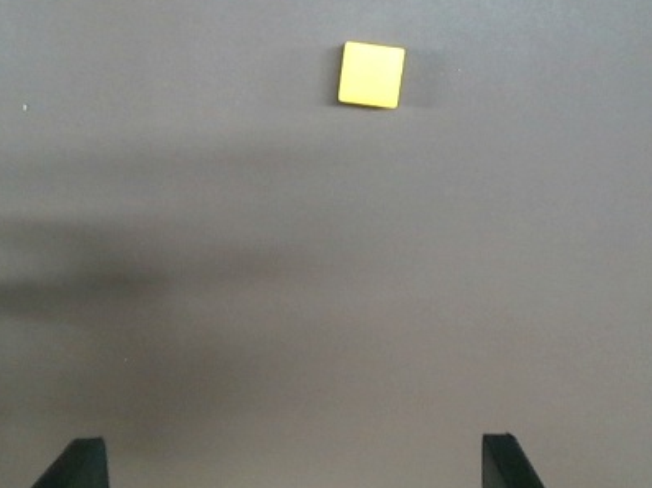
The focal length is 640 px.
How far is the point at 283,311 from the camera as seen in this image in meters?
0.637

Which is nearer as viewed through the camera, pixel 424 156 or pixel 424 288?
pixel 424 156

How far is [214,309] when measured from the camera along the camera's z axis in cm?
63.8

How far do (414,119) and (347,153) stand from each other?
0.069 m

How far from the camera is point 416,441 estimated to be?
2.216 ft

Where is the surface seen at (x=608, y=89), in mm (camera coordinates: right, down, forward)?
(257, -140, 565)

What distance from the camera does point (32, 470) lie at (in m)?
0.700

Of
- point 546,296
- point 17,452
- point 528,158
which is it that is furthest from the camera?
point 17,452

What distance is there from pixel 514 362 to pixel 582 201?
17.5cm

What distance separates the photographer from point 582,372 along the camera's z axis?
64.7 cm

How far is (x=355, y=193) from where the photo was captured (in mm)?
600

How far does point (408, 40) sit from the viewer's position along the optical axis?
1.829 feet

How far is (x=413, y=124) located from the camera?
579 millimetres

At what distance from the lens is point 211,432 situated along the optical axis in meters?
0.679

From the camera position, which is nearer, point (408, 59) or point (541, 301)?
point (408, 59)

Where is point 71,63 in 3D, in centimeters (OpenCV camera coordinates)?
(-23.1, -16.4, 57.2)

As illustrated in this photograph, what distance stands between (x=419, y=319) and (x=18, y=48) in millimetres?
453

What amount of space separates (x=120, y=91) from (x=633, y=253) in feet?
1.669

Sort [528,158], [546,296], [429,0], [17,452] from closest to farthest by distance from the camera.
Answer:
1. [429,0]
2. [528,158]
3. [546,296]
4. [17,452]

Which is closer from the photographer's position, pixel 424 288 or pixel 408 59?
pixel 408 59

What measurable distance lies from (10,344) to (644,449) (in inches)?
26.32

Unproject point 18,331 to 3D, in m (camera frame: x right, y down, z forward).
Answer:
(-0.311, 0.088, 0.652)

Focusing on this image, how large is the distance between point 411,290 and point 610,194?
209 millimetres
